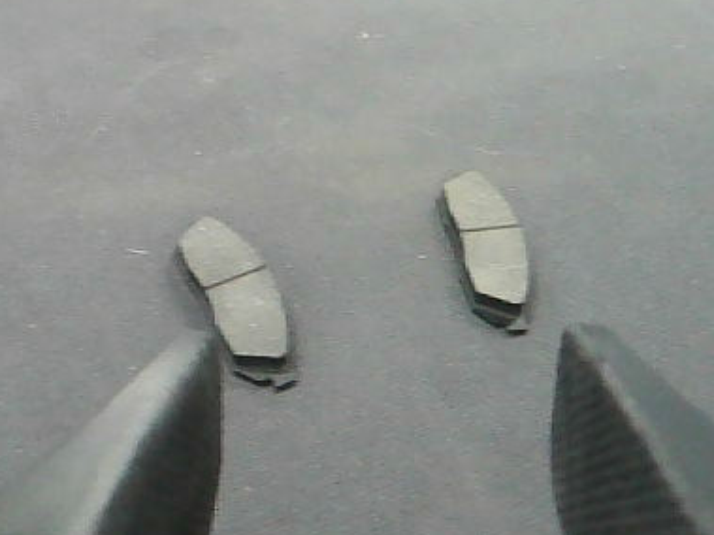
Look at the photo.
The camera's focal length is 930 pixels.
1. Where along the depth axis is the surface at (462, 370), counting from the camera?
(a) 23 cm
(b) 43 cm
b
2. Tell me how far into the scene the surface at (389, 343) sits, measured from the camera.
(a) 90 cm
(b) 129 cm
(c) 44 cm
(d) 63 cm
c
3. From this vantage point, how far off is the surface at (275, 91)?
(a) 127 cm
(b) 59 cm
b
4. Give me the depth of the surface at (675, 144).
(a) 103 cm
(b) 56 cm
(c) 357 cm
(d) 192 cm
b
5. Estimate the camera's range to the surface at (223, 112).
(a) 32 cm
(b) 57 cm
b
